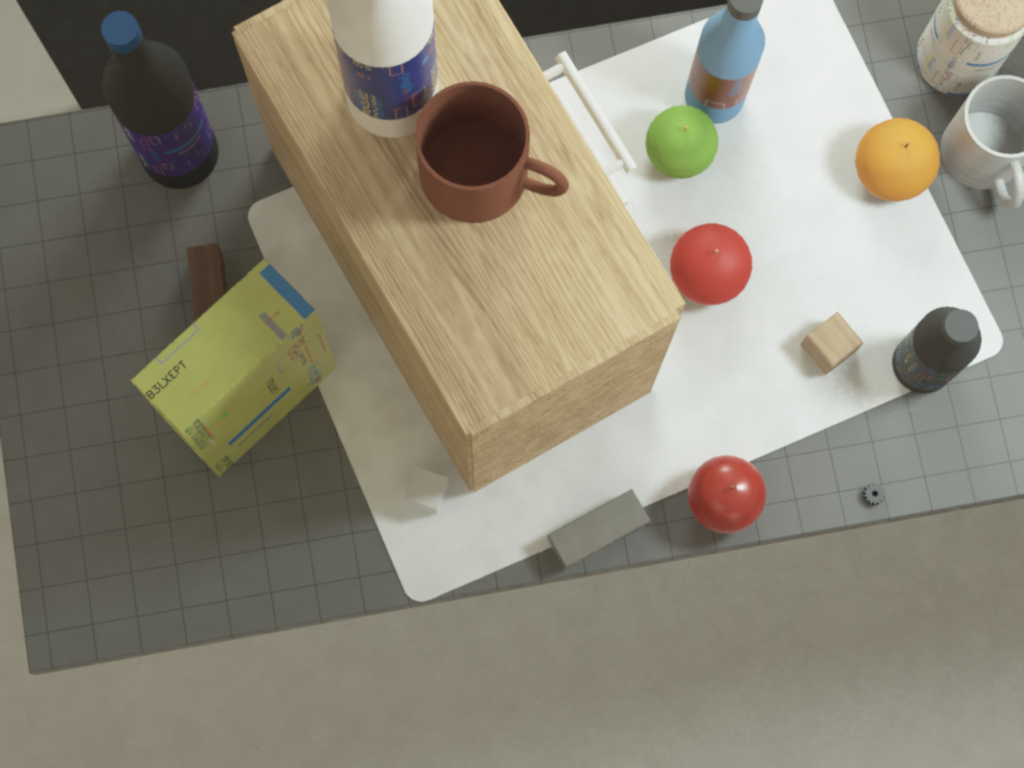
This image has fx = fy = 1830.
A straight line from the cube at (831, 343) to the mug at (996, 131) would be 0.29 metres long.
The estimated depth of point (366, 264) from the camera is 1.48 metres.
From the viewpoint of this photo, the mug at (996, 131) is 1.81 metres away.
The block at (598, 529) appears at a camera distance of 1.69 metres.
